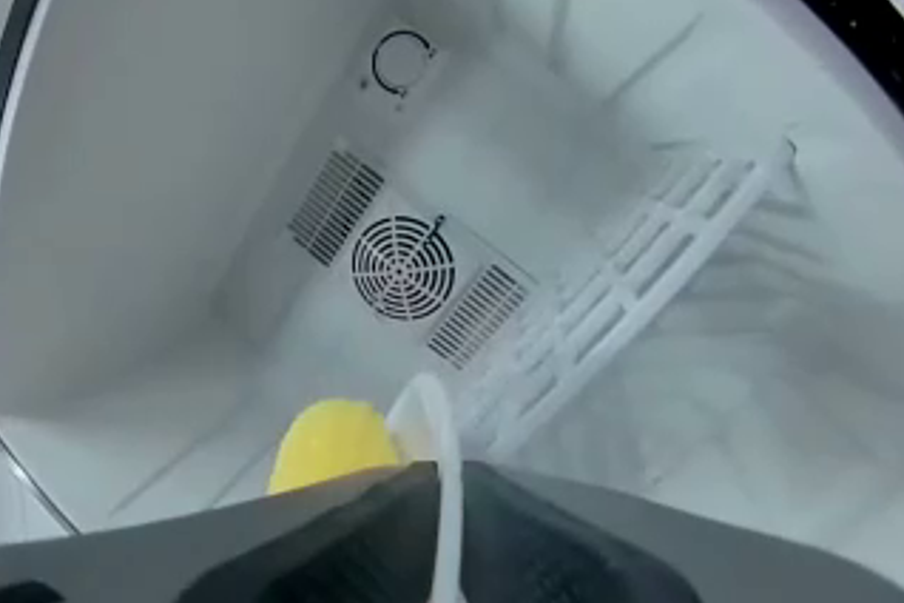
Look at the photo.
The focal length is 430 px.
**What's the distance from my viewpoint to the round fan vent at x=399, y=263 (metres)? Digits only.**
0.324

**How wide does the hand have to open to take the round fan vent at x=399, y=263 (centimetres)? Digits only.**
8.4

